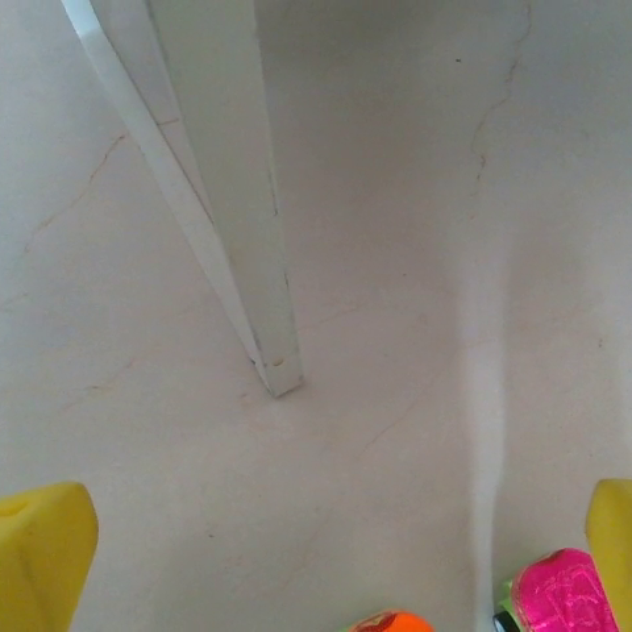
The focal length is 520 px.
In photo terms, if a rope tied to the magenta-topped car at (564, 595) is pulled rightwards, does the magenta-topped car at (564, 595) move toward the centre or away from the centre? Away from the centre
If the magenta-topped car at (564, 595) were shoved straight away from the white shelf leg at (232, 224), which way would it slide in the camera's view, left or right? Right
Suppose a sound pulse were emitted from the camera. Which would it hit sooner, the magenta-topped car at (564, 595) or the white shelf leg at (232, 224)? The white shelf leg
